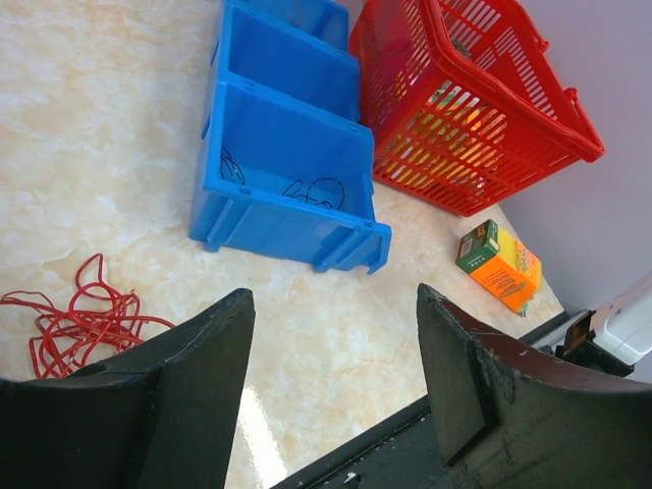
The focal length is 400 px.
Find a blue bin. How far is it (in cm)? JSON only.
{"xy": [304, 182], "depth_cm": 55.8}
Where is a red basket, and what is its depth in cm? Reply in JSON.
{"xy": [470, 131], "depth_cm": 54.5}
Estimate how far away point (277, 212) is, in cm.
38.7
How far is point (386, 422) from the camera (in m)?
0.444
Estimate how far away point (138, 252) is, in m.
0.393
